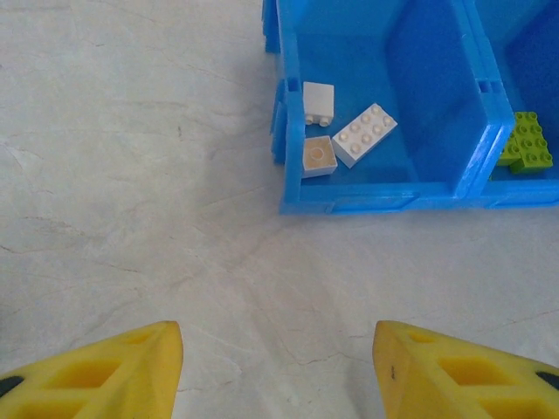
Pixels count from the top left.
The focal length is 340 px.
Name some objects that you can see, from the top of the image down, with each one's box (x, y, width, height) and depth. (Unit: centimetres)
blue plastic bin: [263, 0, 263, 214]; 30.2 cm
blue plastic bin: [473, 0, 86, 207]; 38.4 cm
white toy brick: [303, 82, 32, 45]; 34.4 cm
white toy brick: [332, 104, 65, 64]; 33.2 cm
green toy brick: [510, 112, 43, 62]; 34.1 cm
green toy brick: [497, 133, 24, 33]; 34.1 cm
white toy brick: [302, 136, 35, 42]; 31.7 cm

